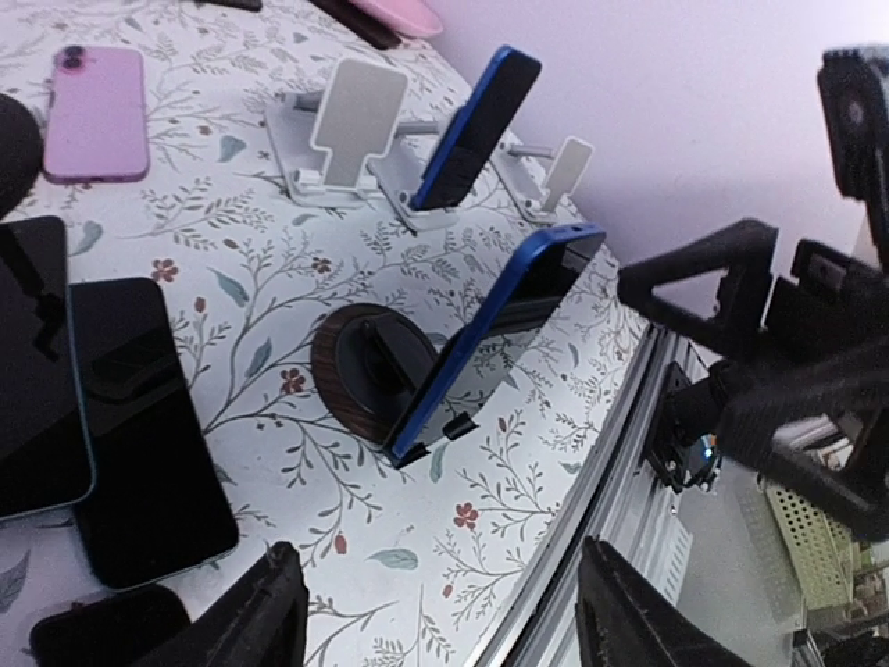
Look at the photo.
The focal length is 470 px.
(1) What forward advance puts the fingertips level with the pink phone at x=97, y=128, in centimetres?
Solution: About 19.9 centimetres, forward only.
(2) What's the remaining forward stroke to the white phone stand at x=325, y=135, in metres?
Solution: Approx. 0.254 metres.
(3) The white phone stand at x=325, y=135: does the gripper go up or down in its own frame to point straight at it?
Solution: Move the gripper up.
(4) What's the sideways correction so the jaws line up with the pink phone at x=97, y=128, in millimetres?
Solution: It's 220 millimetres to the left.
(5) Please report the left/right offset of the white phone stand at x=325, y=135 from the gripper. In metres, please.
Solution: 0.077 metres to the left, more or less.
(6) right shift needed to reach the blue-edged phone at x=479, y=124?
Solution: Yes
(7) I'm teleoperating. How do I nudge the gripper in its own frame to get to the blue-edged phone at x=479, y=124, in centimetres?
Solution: You'd move 2.8 centimetres to the right, 8.1 centimetres up and 30.3 centimetres forward.
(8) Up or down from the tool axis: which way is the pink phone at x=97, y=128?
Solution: To aim directly at the pink phone at x=97, y=128, the end effector must shift, in its own frame, up.
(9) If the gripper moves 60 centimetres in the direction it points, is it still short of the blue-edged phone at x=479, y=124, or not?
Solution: No
